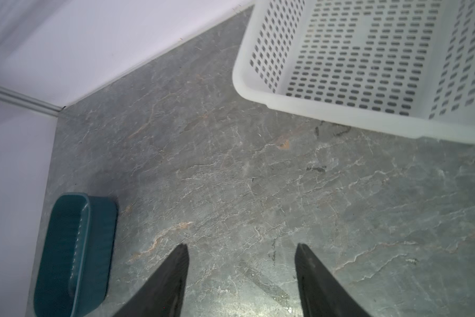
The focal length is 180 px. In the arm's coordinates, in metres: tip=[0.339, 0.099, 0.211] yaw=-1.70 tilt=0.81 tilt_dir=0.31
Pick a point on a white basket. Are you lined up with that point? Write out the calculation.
White basket: pixel (378, 65)
Where the gripper would land, going straight down: (293, 219)
Error right in the image: about 0.140 m
Error up in the image: about 0.207 m
Image right, in the arm's axes = (cos(yaw), sin(yaw)) = (cos(-1.70), sin(-1.70)) = (-0.129, -0.992)
Image up, in the arm's axes = (-sin(yaw), cos(yaw)) = (0.992, -0.129)
Move = error right * image right + error up * image up = 0.140 * (-0.129, -0.992) + 0.207 * (0.992, -0.129) = (0.187, -0.166) m
Target = tip + move = (0.339, 0.099) + (0.187, -0.166) = (0.526, -0.067) m
Length of the move = sqrt(0.187^2 + (-0.166)^2) = 0.250 m
Lined up (within 0.02 m)? 0.250 >= 0.02, so no
